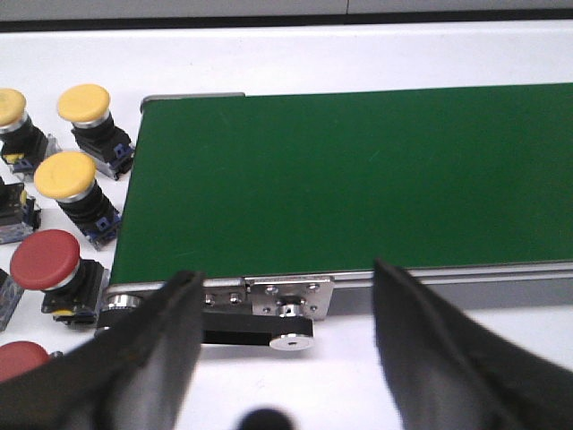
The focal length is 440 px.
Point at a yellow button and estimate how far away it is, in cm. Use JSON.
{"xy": [84, 103], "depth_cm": 32.6}
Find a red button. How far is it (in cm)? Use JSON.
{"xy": [47, 257], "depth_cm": 25.4}
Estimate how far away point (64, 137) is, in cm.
40.7
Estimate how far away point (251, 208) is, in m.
0.278
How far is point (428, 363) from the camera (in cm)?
8.7
